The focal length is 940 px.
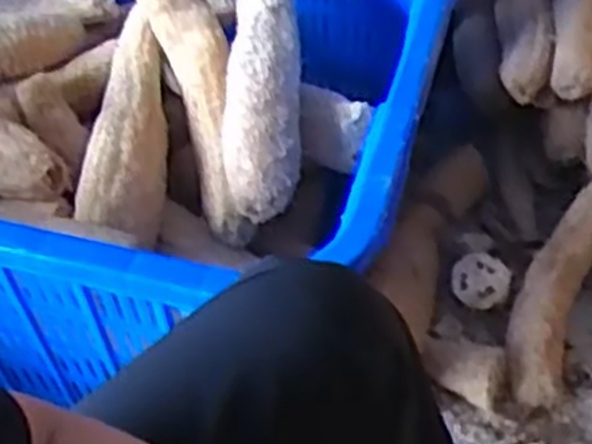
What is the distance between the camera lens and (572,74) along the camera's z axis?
1.03 metres

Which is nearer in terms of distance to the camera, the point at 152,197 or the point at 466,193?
the point at 152,197

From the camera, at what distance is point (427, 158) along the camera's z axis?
1.17 m

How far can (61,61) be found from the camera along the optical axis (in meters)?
1.06

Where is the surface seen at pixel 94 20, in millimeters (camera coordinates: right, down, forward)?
(-232, -233, 1094)

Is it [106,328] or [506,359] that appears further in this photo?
[506,359]

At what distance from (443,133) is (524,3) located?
0.19 metres

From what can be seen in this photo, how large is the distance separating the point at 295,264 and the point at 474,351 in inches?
19.33

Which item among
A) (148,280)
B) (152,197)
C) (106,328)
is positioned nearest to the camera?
(148,280)

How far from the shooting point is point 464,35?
3.937 feet

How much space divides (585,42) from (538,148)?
0.15 metres

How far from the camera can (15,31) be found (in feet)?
3.47

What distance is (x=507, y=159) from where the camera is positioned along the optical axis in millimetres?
1158

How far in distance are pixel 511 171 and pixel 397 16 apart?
25.0 centimetres

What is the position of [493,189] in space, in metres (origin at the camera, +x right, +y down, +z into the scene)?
(0.245, -0.041, 1.165)

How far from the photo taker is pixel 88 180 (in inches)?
35.39

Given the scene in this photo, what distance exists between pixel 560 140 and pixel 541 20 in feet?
0.49

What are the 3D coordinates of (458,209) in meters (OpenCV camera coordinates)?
(0.197, -0.016, 1.140)

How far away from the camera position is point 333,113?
92.4cm

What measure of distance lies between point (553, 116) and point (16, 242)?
0.69 meters

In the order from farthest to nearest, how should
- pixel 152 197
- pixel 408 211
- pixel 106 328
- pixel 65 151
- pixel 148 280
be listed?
pixel 408 211, pixel 65 151, pixel 152 197, pixel 106 328, pixel 148 280

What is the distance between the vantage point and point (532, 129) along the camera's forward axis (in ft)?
3.71

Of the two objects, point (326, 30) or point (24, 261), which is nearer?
point (24, 261)
